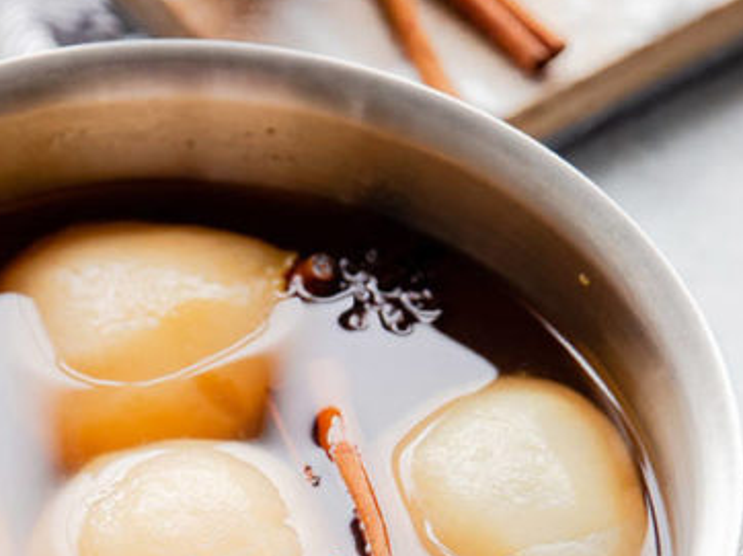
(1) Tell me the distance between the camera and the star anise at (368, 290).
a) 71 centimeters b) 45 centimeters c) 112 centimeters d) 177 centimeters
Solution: a) 71 centimeters
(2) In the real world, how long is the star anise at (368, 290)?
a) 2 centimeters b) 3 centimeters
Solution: b) 3 centimeters
